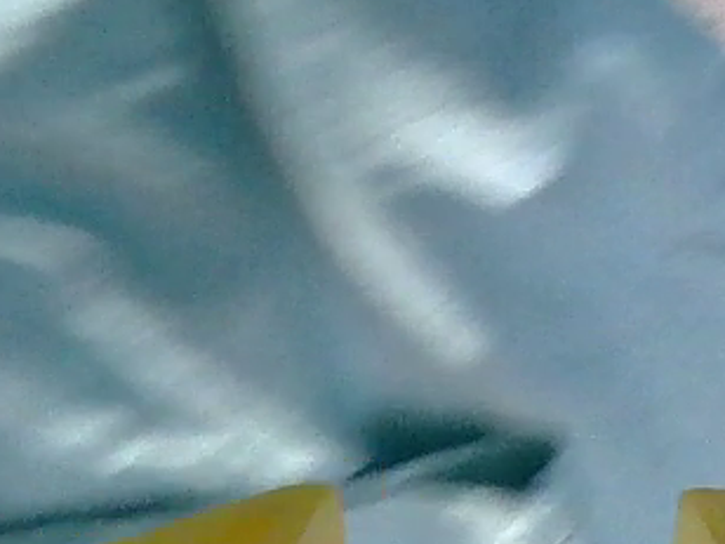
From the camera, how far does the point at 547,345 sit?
6.13 inches

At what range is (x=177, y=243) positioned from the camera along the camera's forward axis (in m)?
0.137

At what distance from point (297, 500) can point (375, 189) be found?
0.060m

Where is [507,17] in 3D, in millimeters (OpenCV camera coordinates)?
(20, -36, 126)

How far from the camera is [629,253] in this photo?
0.489 ft

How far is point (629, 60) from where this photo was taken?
0.132 metres

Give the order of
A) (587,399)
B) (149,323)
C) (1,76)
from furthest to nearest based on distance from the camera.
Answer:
(587,399), (149,323), (1,76)

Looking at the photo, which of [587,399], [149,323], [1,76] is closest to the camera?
[1,76]

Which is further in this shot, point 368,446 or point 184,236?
point 368,446

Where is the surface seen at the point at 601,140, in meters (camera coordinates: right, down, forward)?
(0.037, -0.020, 0.138)

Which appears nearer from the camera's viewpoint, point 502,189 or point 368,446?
point 502,189

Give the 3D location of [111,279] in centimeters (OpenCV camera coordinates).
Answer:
(-3.5, 0.1, 13.8)

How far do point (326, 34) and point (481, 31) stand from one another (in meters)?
0.022

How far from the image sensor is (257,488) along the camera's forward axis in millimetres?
161

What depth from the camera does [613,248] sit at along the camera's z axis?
0.148m

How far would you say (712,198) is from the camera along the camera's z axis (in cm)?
14.6

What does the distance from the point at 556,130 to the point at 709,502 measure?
0.225 ft

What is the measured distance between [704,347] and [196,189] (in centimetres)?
9.3

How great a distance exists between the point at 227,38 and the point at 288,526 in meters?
0.067

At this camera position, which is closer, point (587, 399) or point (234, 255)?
point (234, 255)

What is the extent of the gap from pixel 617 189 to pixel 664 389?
0.144 ft

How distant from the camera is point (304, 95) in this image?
0.421ft

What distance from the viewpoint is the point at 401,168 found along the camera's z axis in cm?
13.6
